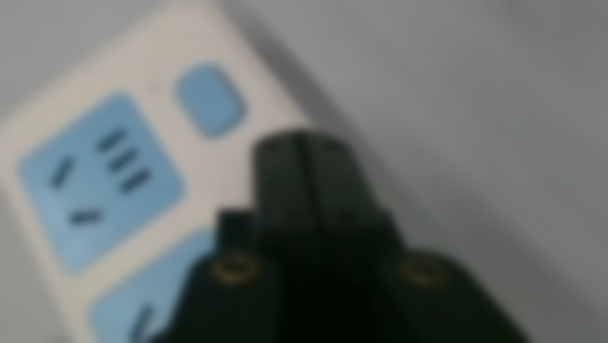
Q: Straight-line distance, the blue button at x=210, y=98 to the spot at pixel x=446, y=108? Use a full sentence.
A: Taking depth into account, the blue button at x=210, y=98 and the spot at pixel x=446, y=108 are 0.065 meters apart.
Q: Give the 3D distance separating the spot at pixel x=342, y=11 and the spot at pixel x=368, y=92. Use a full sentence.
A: The distance of the spot at pixel x=342, y=11 from the spot at pixel x=368, y=92 is about 0.028 meters.
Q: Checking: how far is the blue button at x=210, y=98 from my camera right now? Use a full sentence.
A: The estimated depth of the blue button at x=210, y=98 from the camera is 0.134 meters.
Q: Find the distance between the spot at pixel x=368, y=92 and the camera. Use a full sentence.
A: The depth of the spot at pixel x=368, y=92 is 0.162 meters.
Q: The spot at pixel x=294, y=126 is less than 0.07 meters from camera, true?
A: No.
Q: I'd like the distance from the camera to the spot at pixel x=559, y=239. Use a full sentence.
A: In camera coordinates, the spot at pixel x=559, y=239 has a depth of 0.145 meters.
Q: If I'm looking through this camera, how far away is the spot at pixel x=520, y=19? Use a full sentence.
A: The depth of the spot at pixel x=520, y=19 is 0.162 meters.
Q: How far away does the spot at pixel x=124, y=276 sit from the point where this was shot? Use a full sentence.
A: The estimated depth of the spot at pixel x=124, y=276 from the camera is 0.124 meters.
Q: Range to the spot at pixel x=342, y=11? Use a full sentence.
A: By my estimate, the spot at pixel x=342, y=11 is 0.170 meters from the camera.
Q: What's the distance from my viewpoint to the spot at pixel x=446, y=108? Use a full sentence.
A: The camera sees the spot at pixel x=446, y=108 at a depth of 0.158 meters.
